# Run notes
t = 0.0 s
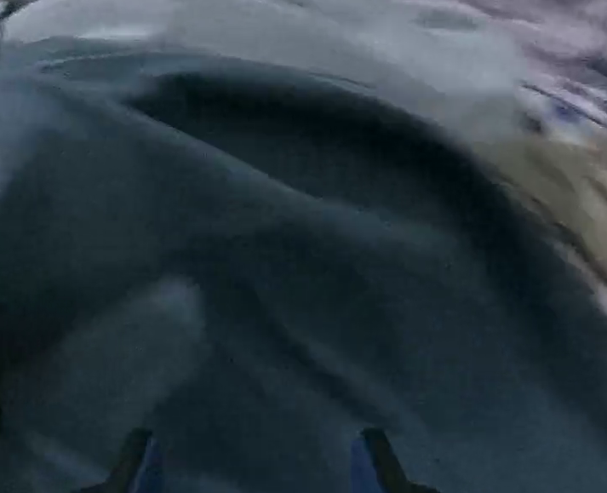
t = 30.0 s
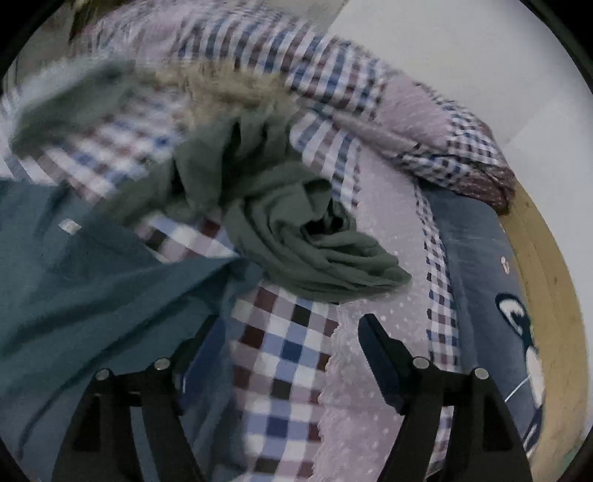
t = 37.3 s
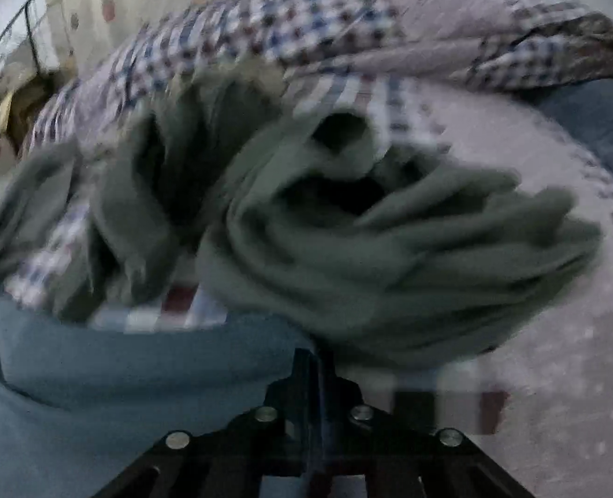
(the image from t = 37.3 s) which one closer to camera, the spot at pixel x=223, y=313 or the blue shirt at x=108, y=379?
The blue shirt at x=108, y=379.

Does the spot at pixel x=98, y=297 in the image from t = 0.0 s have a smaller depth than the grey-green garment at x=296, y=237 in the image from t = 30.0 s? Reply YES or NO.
YES.

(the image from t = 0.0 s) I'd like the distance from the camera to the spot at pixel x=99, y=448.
Approximately 16.0cm.

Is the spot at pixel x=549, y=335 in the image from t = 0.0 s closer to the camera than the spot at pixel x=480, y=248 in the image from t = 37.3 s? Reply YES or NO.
NO.

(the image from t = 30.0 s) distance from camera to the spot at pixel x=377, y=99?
Approximately 48.9cm.

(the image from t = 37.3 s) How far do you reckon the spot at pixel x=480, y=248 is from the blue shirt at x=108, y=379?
Approximately 19.0cm.

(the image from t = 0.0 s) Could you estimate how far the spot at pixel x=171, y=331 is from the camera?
Approximately 17.3cm.

